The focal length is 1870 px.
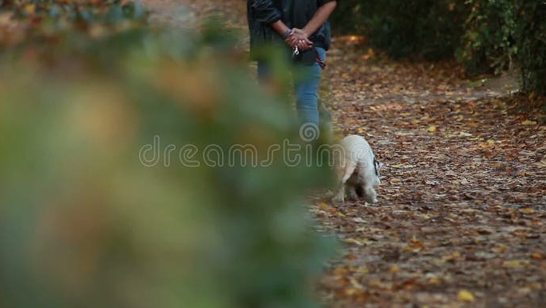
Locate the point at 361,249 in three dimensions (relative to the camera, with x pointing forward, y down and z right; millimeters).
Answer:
(10530, 536, 497)

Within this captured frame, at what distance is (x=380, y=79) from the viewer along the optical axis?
988 inches

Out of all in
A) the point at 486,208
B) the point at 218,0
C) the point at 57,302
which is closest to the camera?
the point at 57,302

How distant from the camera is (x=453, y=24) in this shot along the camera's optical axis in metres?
25.1

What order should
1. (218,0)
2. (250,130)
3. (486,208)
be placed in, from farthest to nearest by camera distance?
(218,0), (486,208), (250,130)

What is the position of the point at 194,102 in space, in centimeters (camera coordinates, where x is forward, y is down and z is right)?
(561, -15, -24)

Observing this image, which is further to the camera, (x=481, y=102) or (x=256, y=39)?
(x=481, y=102)

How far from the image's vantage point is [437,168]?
51.7 ft

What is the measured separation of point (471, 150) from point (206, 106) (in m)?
11.6

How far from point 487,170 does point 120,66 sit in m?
10.0

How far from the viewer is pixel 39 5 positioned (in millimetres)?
8356

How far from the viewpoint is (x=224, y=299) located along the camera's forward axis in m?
5.27

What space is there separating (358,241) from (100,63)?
5.42m

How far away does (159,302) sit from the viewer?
16.1 ft

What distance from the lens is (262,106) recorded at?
5870mm

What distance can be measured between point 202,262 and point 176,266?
17 centimetres

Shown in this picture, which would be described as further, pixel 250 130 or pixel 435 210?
pixel 435 210

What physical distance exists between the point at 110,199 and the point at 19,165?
0.27 metres

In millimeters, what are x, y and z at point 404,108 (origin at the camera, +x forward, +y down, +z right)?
(21478, -524, 1511)

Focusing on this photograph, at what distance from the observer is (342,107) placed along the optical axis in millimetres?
22145

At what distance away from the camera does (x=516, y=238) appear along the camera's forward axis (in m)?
10.8

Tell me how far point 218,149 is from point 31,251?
111cm

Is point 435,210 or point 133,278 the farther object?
point 435,210
